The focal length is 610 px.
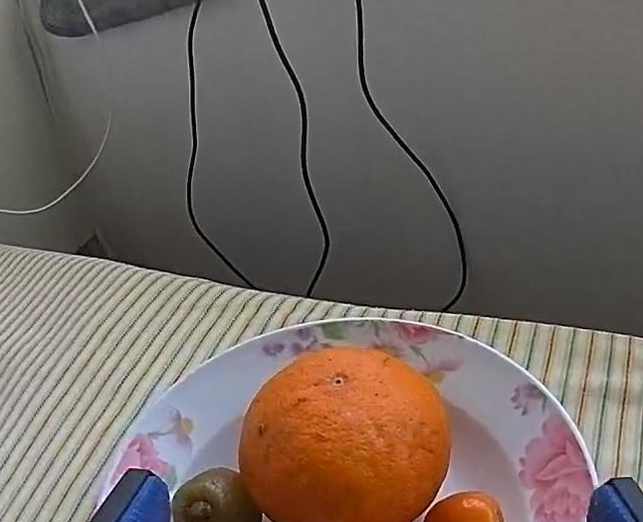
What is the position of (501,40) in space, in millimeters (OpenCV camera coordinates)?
(111, -142, 360)

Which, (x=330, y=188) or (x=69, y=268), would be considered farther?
(x=330, y=188)

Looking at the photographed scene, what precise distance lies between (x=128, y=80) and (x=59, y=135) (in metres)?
0.150

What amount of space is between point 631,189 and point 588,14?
126mm

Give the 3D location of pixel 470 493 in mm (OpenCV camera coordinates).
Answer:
(50, 79, 192)

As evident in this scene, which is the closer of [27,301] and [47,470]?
[47,470]

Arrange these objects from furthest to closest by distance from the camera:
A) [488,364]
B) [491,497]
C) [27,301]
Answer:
[27,301]
[488,364]
[491,497]

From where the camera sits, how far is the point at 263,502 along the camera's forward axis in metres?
0.186

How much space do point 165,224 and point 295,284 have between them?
0.140 m

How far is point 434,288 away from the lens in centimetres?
50.7

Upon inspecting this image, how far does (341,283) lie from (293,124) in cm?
15.0

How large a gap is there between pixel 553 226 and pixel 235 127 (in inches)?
9.92

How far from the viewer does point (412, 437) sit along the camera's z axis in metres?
0.180

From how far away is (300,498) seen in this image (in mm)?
174

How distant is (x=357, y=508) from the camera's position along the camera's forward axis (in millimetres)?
170

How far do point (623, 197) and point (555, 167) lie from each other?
0.172 ft

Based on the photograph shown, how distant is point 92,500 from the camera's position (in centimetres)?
24.0

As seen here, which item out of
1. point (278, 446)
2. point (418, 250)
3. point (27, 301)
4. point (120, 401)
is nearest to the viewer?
point (278, 446)

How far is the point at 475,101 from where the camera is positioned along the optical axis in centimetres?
39.3

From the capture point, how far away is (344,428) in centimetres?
17.7

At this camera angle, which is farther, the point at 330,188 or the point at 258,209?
the point at 258,209

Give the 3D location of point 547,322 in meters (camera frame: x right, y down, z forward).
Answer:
(0.186, 0.049, 0.479)

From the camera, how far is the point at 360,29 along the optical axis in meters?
0.382
